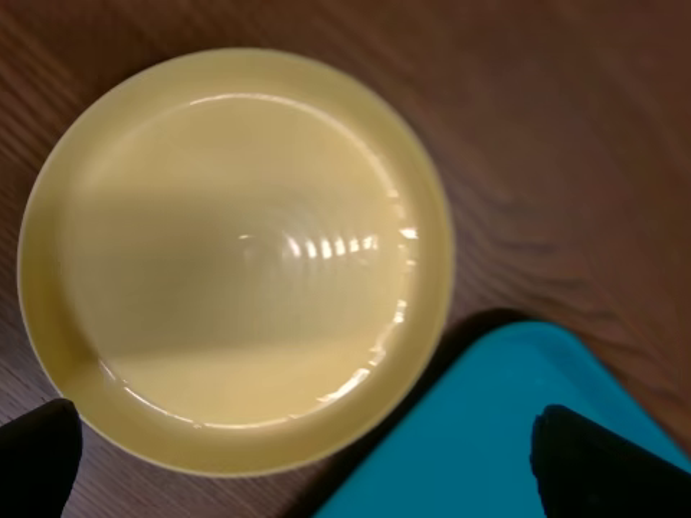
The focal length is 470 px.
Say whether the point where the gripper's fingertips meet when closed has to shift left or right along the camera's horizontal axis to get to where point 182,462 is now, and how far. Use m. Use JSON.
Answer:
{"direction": "left", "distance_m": 0.065}

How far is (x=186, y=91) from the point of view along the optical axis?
0.650 ft

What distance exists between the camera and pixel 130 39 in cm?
19.8

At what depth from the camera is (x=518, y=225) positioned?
0.866 feet

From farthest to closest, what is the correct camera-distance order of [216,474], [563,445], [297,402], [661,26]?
[661,26], [297,402], [216,474], [563,445]

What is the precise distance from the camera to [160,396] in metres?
0.215

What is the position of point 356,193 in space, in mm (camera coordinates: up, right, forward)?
(32, 5, 231)

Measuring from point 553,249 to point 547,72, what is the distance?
9.6cm

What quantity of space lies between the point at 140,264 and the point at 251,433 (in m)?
0.098

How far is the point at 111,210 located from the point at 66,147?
0.125 ft

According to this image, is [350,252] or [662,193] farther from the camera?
[662,193]

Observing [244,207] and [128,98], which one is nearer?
[128,98]

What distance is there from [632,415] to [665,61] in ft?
0.671

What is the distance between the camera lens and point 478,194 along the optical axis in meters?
0.255

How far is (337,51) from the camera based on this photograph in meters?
0.224

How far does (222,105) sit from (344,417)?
0.161m

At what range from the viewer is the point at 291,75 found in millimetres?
202

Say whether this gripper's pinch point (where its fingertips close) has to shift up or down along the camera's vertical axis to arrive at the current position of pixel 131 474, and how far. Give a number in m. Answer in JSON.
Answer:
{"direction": "down", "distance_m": 0.073}

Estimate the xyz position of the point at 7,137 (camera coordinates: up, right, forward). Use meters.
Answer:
(0.052, -0.145, 0.189)

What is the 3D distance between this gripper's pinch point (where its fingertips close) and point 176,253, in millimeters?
141

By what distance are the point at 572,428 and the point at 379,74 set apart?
0.625ft

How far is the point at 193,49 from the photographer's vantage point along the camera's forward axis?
20.6cm

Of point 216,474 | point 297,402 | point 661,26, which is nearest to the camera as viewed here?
point 216,474

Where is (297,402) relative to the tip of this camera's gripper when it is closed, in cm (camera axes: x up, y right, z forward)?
(-3.8, -1.6, 14.0)

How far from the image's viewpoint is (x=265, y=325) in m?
0.227

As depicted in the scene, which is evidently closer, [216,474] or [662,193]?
[216,474]

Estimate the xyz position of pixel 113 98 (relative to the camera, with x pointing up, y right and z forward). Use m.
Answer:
(0.062, -0.089, 0.173)
